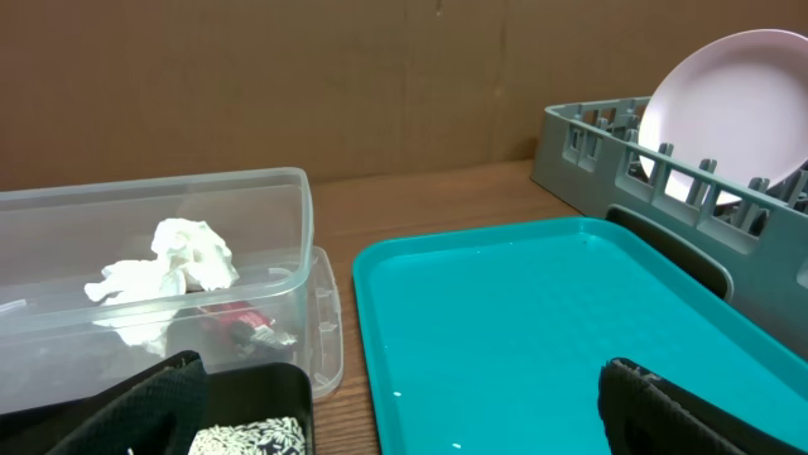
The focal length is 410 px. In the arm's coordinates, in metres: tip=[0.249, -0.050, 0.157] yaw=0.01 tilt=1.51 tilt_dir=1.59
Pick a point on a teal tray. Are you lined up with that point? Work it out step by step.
Teal tray: at (503, 307)
Where the gripper would land if it went straight down: below the image
Gap right in the image ≈ 0.085 m
Gap up in the image ≈ 0.215 m
Image right, in the arm's axes = (cos(yaw), sin(yaw)) = (cos(0.01), sin(0.01)) = (1.000, 0.010)
Image up, in the arm's axes = (-sin(yaw), cos(yaw)) = (-0.010, 1.000)
Move = gap right × image right + gap up × image up = 0.085 × (1.000, 0.010) + 0.215 × (-0.010, 1.000) = (0.083, 0.216) m
New position = tip + move = (0.249, -0.050) + (0.083, 0.216) = (0.332, 0.166) m
Length of the move = √(0.083² + 0.216²) = 0.231 m
Lined up (within 0.02 m)? 0.231 ≥ 0.02, so no
